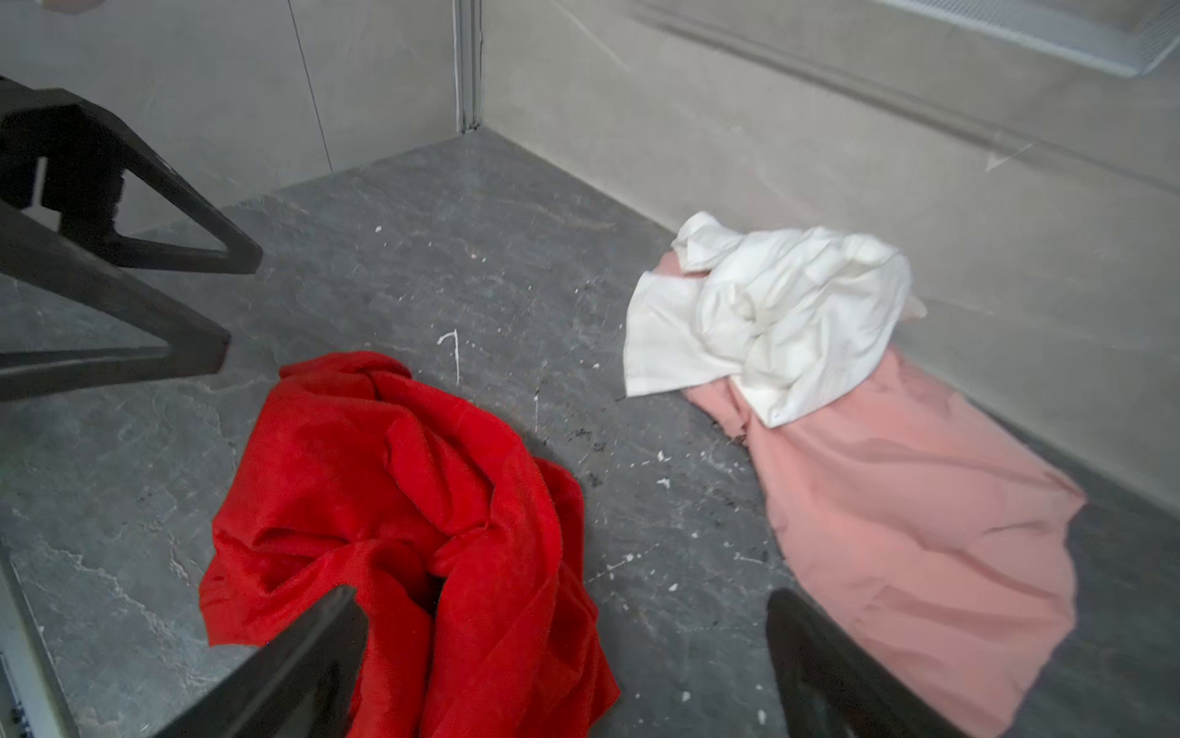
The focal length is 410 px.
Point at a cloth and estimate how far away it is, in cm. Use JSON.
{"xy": [391, 493], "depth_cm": 24.1}
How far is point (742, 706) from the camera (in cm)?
26.9
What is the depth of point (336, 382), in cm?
26.9
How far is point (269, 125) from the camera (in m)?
0.578
